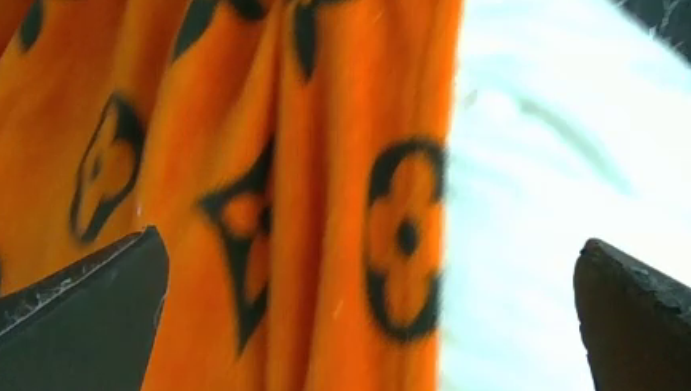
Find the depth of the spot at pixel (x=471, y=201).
~10.1 in
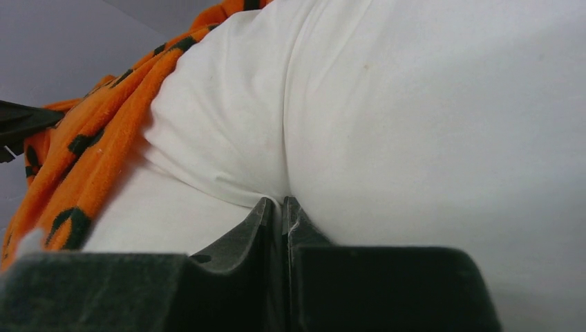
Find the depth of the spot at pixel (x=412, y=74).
~5.0 in
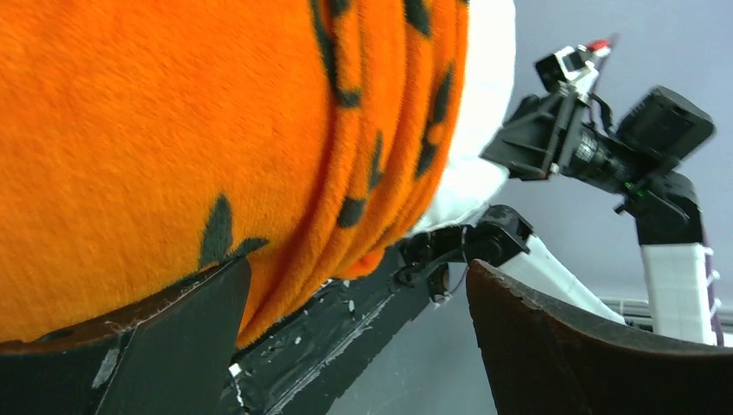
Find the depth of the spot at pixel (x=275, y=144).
~4.2 in
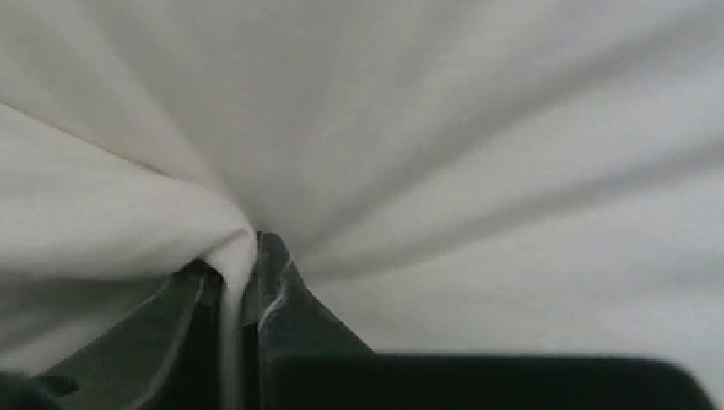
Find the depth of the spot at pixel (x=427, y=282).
~6.2 in
